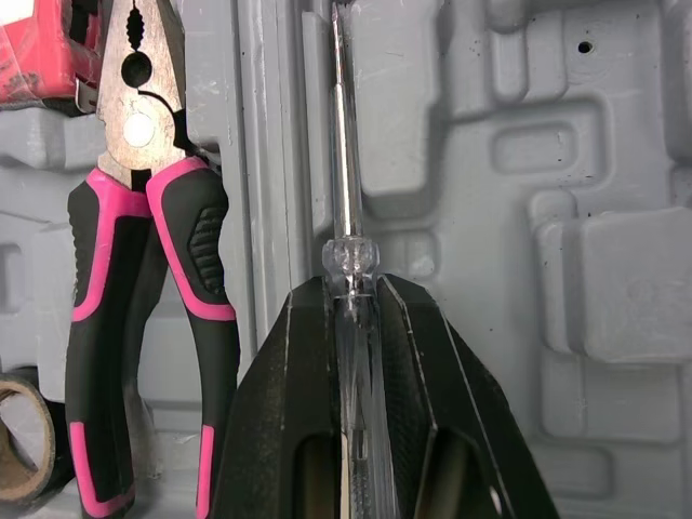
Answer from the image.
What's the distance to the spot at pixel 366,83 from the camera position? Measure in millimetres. Around 103 mm.
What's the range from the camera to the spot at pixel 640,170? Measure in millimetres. Around 90 mm.
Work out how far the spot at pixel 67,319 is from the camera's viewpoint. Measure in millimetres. Around 136 mm.
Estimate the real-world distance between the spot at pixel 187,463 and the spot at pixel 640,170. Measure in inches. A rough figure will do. Around 6 in.
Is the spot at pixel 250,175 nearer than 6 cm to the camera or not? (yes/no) No.
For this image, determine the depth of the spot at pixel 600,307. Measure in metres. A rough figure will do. Around 0.09 m.
